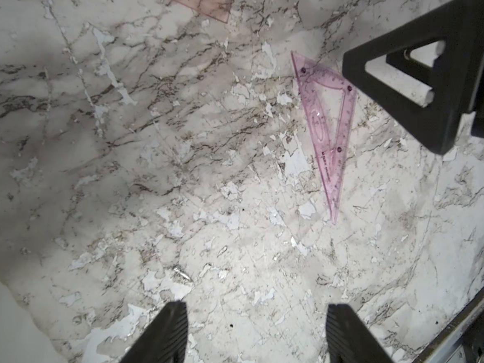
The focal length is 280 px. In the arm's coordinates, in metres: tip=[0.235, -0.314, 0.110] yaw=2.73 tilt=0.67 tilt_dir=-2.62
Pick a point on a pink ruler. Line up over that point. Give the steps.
Pink ruler: pixel (314, 76)
Spot straight below the gripper: (191, 248)
Offset right in the image ≈ 0.095 m
Offset up in the image ≈ 0.120 m
Image right, in the arm's axes = (cos(yaw), sin(yaw)) = (cos(2.73), sin(2.73)) = (-0.916, 0.400)
Image up, in the arm's axes = (-sin(yaw), cos(yaw)) = (-0.400, -0.916)
Move = offset right × image right + offset up × image up = 0.095 × (-0.916, 0.400) + 0.120 × (-0.400, -0.916) = (-0.135, -0.072) m
Target = tip + move = (0.235, -0.314) + (-0.135, -0.072) = (0.100, -0.386) m
Distance to move = √((-0.135)² + (-0.072)²) = 0.153 m
Already lined up (within 0.02 m)? 0.153 ≥ 0.02, so no
